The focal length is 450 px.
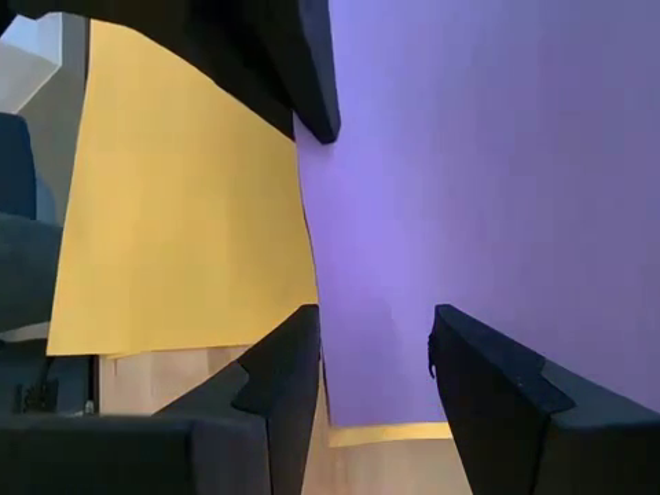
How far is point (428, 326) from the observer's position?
0.144 m

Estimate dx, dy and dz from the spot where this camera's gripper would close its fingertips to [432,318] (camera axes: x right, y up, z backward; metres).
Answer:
(0.020, -0.004, -0.034)

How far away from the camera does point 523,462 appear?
0.213ft

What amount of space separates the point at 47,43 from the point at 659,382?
126.43 inches

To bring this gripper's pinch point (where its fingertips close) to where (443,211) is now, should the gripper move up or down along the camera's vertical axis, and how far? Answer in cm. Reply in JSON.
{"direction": "up", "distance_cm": 3.1}

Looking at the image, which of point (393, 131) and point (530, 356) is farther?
point (393, 131)

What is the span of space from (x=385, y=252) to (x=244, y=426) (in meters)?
0.105

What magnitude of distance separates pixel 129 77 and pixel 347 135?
0.685ft

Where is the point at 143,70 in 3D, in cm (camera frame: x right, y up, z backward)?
(-11.6, 11.0, -28.0)

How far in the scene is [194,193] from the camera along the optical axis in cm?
23.4

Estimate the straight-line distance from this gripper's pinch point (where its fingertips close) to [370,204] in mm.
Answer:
50

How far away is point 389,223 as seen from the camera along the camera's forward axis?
0.479ft

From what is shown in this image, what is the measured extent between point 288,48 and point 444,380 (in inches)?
3.43

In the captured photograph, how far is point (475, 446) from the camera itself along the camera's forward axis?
0.265 ft

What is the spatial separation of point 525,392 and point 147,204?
0.785 ft

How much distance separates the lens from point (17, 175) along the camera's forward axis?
125.1 cm

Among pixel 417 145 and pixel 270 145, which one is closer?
pixel 417 145

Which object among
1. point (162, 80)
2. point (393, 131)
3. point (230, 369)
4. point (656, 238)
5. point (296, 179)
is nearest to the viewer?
point (230, 369)

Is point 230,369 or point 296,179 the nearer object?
point 230,369

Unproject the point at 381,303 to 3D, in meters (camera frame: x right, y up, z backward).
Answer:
(0.017, -0.018, -0.145)

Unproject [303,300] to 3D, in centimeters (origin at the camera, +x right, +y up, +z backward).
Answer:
(-1.1, -2.2, -18.3)

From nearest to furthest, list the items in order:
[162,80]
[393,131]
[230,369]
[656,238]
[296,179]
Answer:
1. [230,369]
2. [656,238]
3. [393,131]
4. [296,179]
5. [162,80]

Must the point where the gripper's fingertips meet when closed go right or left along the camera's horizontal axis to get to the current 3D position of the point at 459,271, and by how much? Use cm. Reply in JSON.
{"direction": "right", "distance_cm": 2.8}

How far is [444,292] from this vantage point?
5.56 inches

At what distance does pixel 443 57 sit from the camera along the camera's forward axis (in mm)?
147

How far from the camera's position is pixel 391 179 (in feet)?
0.483
